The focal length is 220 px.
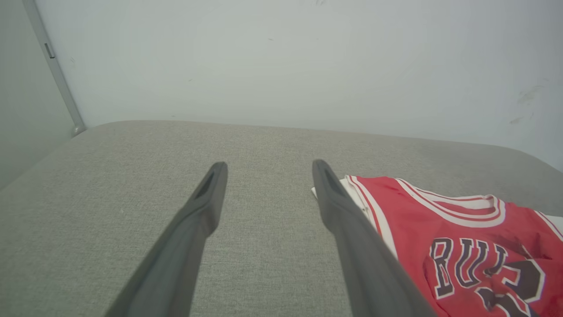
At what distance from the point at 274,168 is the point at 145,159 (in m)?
0.201

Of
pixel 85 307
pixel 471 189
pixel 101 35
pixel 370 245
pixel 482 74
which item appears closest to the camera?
pixel 370 245

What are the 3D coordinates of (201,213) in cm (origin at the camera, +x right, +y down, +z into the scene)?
(-2.7, 2.1, 7.4)

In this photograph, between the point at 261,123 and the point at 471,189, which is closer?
the point at 471,189

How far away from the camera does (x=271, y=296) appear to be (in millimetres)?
193

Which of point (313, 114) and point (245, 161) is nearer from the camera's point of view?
point (245, 161)

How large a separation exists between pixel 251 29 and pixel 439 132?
666 millimetres

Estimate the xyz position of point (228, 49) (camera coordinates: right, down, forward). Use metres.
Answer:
(-0.129, -0.256, 0.539)

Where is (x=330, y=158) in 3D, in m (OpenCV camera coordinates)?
(0.089, 0.012, 0.377)

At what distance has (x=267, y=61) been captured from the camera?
557 mm

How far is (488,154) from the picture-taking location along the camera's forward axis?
476 millimetres

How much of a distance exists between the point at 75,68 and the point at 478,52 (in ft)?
3.573

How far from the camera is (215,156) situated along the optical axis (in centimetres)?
35.3

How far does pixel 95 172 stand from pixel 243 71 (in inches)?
15.64

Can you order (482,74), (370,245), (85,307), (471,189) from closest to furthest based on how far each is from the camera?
(370,245) < (85,307) < (471,189) < (482,74)

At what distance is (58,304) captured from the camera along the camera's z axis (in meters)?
0.170

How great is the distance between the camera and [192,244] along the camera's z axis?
6.6cm

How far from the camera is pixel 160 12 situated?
488mm

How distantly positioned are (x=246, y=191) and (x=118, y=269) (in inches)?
6.07

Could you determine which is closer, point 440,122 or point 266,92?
point 266,92

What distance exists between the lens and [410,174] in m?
0.362

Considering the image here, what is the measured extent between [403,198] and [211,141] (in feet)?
1.059

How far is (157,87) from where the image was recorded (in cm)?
58.1
